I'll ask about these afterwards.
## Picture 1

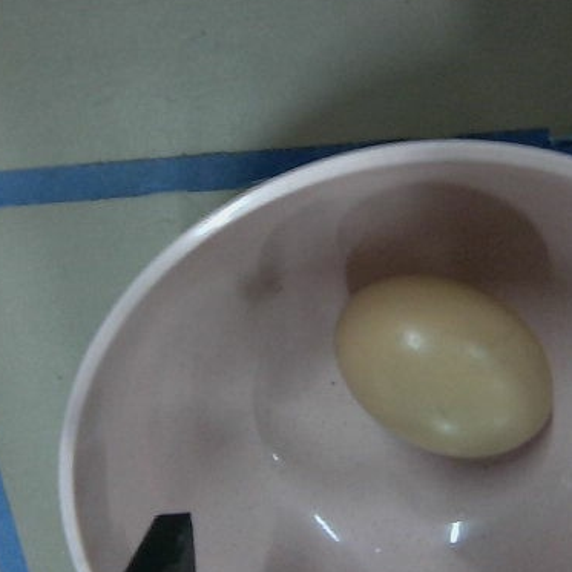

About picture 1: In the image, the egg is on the right.
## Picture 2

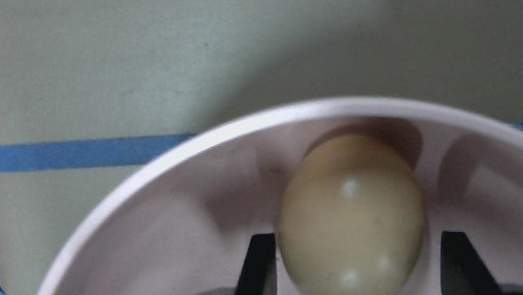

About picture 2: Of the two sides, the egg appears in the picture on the right.
